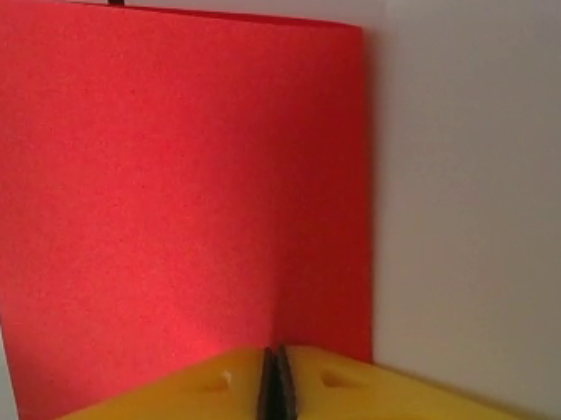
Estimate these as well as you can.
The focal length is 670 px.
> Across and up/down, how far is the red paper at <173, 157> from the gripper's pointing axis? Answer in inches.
left: 0.6 in, then up: 1.1 in
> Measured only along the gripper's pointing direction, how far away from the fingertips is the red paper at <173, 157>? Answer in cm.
1.4 cm
